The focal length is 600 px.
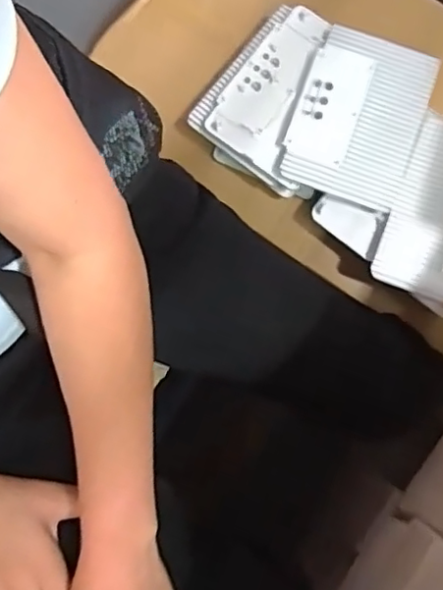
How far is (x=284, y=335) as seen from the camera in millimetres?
606

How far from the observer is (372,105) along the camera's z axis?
0.653 meters

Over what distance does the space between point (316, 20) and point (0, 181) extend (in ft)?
1.680

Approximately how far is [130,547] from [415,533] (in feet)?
1.002

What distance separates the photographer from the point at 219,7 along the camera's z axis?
782 mm

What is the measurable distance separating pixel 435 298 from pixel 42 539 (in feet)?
1.412

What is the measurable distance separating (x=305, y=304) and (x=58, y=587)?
1.061ft

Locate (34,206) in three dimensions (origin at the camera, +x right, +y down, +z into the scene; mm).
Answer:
(-97, -46, 318)

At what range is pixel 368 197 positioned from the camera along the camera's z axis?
639 millimetres

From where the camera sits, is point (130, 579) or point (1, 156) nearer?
point (1, 156)

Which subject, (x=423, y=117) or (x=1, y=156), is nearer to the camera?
(x=1, y=156)

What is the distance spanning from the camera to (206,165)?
0.729 metres

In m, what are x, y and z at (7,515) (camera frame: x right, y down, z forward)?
(-0.153, 0.158, 0.450)

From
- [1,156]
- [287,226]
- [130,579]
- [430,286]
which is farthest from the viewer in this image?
[287,226]

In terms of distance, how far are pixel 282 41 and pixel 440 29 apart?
0.225 metres

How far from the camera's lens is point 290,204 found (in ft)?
2.325

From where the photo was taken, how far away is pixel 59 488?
1.552 feet

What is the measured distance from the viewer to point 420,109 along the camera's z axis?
0.647m

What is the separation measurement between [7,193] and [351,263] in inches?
18.61

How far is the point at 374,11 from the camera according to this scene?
764mm

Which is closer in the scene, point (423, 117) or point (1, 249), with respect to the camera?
point (1, 249)

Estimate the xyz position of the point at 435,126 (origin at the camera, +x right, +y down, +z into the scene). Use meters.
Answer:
(0.236, -0.186, 0.645)

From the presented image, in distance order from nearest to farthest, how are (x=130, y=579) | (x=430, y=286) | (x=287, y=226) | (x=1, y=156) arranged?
(x=1, y=156) < (x=130, y=579) < (x=430, y=286) < (x=287, y=226)
